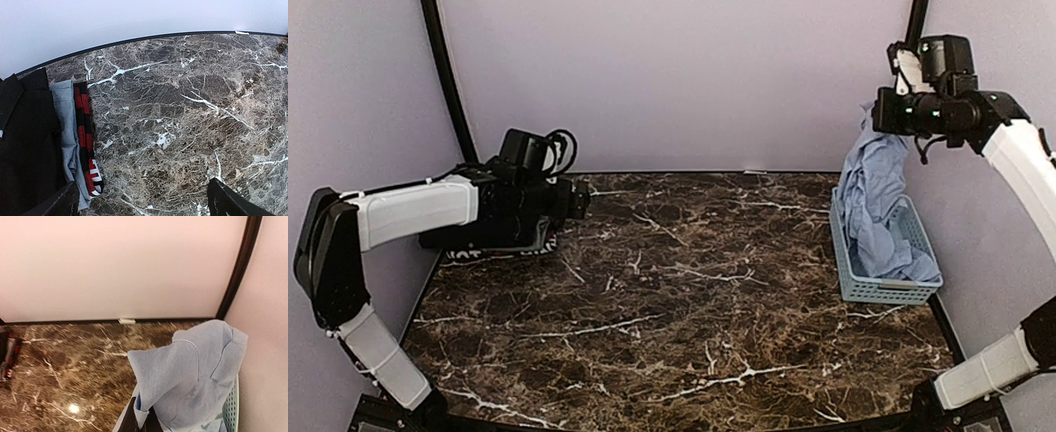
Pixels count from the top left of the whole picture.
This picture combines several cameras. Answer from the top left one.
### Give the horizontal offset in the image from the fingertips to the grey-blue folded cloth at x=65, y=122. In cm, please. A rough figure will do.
For the fingers to line up with the grey-blue folded cloth at x=65, y=122, the hand should shift 12 centimeters to the left.

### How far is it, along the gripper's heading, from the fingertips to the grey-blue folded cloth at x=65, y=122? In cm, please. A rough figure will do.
In the pointing direction, the distance still to close between the jaws and the grey-blue folded cloth at x=65, y=122 is 13 centimeters.

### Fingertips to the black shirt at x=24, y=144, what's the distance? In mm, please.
The black shirt at x=24, y=144 lies roughly 189 millimeters from the fingertips.

